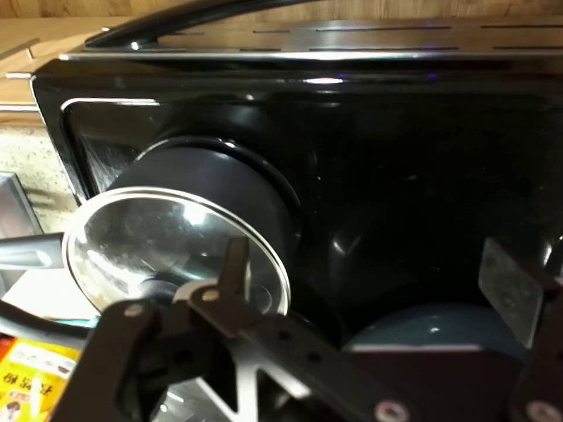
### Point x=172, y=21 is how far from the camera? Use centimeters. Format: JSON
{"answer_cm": 40.8}

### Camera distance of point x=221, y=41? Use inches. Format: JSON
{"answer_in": 16.3}

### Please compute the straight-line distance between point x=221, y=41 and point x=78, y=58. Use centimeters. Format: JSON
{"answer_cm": 13.1}

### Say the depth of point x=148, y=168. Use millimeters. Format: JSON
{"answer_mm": 341}

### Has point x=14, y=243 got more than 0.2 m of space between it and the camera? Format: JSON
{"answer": true}

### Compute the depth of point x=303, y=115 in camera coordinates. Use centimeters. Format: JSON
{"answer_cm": 35.9}

